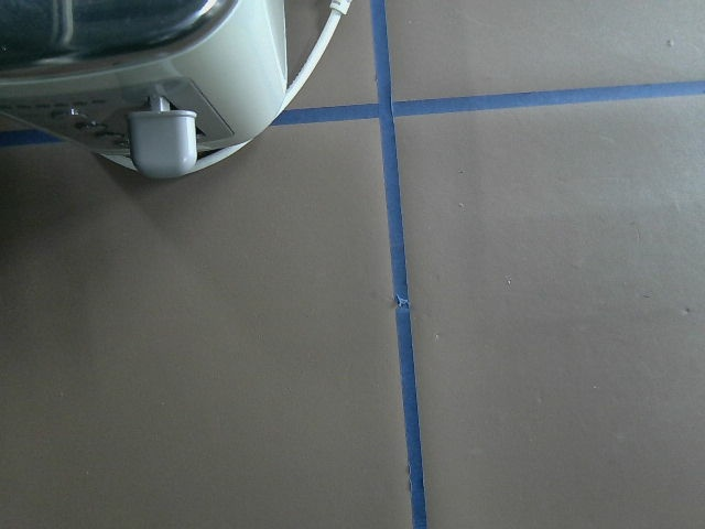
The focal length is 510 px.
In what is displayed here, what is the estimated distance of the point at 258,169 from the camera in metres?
0.348

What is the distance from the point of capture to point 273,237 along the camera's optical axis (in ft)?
1.147

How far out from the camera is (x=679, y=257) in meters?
0.366

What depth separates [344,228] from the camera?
35.2 centimetres

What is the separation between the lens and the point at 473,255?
35.8cm

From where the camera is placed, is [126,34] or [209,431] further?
[209,431]

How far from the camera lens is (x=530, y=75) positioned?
14.02 inches

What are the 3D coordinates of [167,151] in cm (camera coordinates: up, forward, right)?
(4.7, 20.9, -7.5)

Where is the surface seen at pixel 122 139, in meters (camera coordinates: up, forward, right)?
(0.067, 0.266, -0.120)

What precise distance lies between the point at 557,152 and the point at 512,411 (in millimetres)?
185

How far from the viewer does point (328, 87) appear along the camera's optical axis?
34.9 centimetres

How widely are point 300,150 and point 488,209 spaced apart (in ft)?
0.448

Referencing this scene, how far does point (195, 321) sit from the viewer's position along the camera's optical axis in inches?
13.71

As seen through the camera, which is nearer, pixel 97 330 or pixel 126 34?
pixel 126 34

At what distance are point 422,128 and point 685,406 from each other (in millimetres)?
276

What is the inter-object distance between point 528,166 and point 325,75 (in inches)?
6.05

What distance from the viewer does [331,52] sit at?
1.143 ft

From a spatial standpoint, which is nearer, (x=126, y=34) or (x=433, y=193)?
(x=126, y=34)

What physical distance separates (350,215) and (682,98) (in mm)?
251

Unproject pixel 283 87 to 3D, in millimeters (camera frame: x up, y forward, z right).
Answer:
(110, 314, -43)

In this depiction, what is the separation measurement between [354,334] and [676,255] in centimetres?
23.8
